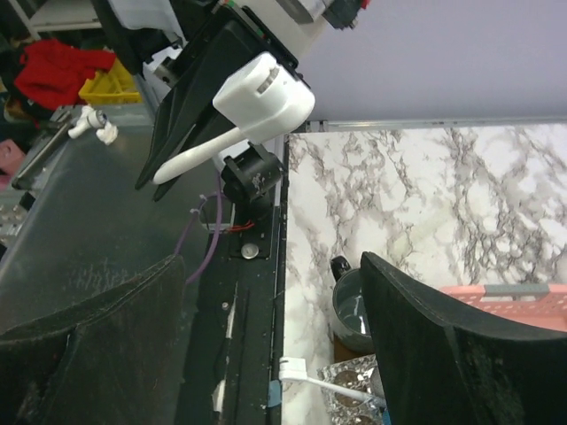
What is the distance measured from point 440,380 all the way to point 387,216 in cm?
57.1

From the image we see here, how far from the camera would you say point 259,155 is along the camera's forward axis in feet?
1.736

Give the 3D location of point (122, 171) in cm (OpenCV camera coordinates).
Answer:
(-34.9, -9.3, 73.8)

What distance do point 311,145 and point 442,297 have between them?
2.186ft

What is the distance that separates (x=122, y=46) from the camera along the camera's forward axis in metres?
0.487

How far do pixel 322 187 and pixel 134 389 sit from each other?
59.4cm

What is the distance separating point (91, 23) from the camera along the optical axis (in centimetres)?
203.3

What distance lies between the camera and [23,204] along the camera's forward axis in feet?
2.253

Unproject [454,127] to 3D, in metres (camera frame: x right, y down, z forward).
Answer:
(0.359, -0.188, 0.738)

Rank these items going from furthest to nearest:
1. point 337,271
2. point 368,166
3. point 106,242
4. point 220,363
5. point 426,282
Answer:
point 368,166 > point 106,242 > point 426,282 > point 220,363 > point 337,271

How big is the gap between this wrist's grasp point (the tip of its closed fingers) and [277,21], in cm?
15.2

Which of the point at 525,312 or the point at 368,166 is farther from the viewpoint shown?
the point at 368,166

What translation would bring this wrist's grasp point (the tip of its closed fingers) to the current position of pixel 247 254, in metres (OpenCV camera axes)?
(-0.060, 0.048, 0.440)

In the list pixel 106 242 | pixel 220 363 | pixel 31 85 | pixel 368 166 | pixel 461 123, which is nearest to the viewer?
pixel 220 363

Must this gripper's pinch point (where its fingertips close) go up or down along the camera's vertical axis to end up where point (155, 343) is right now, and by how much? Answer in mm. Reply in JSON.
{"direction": "down", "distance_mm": 22}

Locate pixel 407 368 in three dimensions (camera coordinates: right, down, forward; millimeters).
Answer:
(32, 40, 90)

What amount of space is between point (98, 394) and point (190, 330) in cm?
47.8

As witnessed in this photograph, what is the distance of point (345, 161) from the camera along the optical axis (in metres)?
0.705

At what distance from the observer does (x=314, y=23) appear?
7.93 inches

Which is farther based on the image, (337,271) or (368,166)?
(368,166)

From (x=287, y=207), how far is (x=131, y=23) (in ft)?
1.217

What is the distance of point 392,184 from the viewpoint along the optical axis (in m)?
0.661

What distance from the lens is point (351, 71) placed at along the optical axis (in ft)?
2.353

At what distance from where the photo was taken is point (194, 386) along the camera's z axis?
48.0 cm

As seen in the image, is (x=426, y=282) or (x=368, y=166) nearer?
(x=426, y=282)

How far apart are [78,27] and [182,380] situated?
234.8cm

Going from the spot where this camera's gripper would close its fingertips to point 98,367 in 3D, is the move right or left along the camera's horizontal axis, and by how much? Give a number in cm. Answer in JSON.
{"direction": "left", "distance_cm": 3.7}
